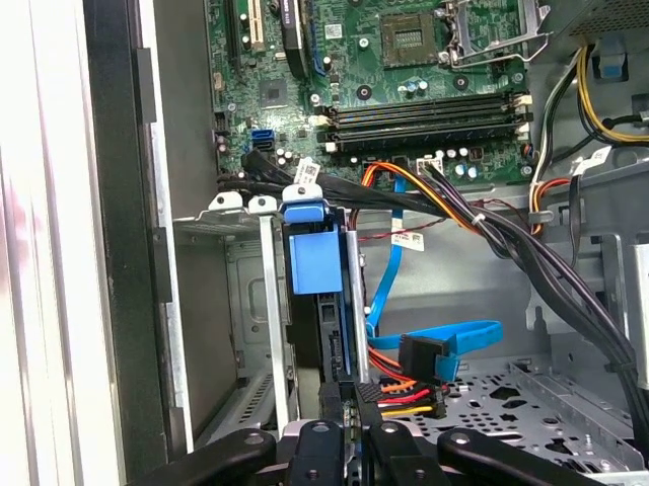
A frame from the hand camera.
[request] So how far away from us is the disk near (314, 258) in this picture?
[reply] 17.6 centimeters
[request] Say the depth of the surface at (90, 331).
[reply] 34.6 centimeters
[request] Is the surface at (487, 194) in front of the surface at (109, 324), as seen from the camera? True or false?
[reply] false
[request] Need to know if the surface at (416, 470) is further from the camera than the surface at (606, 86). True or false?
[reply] false
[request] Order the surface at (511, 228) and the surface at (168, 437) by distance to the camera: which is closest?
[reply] the surface at (168, 437)
